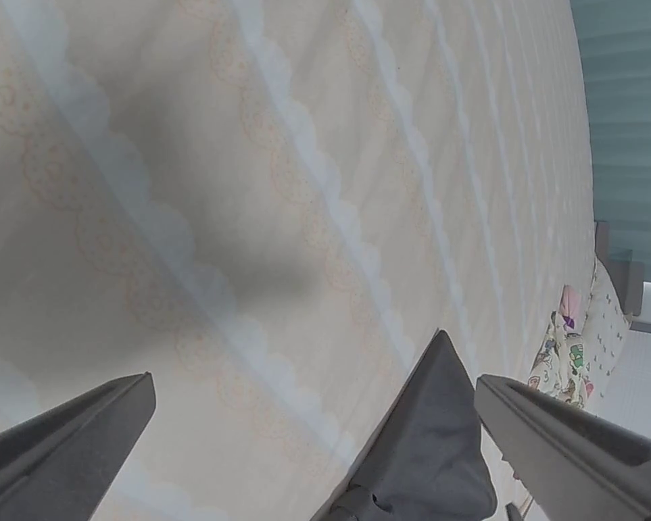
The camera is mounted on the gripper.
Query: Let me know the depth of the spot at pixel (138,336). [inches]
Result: 4.6 in.
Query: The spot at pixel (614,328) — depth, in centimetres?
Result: 125.3 cm.
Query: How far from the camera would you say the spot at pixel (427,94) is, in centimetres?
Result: 21.5 cm.
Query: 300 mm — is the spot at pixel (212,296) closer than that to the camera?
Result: Yes.
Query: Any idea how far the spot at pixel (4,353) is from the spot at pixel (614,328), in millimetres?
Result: 1794 mm.
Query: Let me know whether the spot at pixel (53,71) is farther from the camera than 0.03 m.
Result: Yes.
